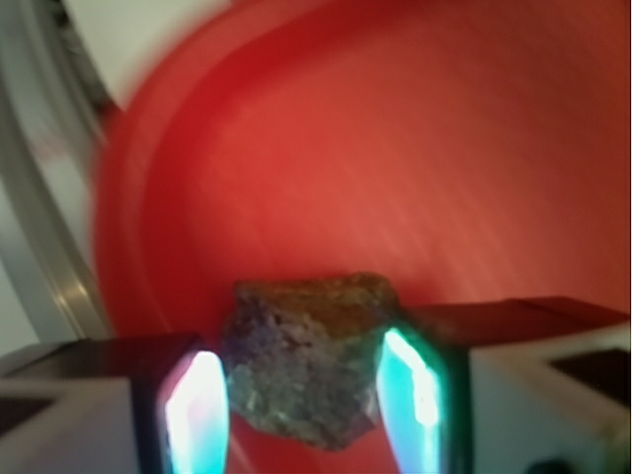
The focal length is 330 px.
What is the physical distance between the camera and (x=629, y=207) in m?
0.08

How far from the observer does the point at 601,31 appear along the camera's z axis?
78 millimetres

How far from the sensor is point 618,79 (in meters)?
0.08

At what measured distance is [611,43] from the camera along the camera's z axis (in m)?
0.08

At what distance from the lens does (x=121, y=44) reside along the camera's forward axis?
8.4 cm
